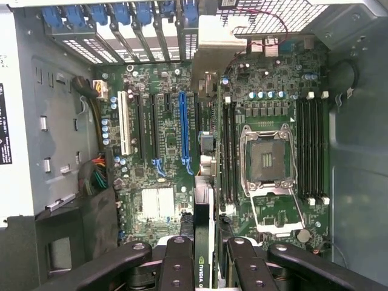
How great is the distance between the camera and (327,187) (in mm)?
344

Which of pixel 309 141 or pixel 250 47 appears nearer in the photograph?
pixel 250 47

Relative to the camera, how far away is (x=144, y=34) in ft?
0.772

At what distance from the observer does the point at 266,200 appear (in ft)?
1.134

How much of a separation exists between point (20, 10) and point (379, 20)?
30.5 centimetres

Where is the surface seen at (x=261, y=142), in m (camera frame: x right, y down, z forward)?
(0.096, -0.009, 0.338)

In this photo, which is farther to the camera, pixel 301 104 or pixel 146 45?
pixel 301 104

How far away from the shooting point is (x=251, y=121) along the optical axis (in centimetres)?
33.6

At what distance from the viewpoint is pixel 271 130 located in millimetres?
337

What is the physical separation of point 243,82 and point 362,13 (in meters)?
0.149

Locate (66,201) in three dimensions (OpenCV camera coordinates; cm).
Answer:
(-12.8, 5.4, 23.9)

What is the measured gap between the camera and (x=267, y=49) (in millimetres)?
302

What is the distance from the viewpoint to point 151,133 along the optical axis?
33.5 cm

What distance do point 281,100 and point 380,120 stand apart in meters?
0.118

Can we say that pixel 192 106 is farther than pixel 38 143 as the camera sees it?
Yes

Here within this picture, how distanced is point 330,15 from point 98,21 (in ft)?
0.752

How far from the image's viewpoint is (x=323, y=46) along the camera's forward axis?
1.087ft
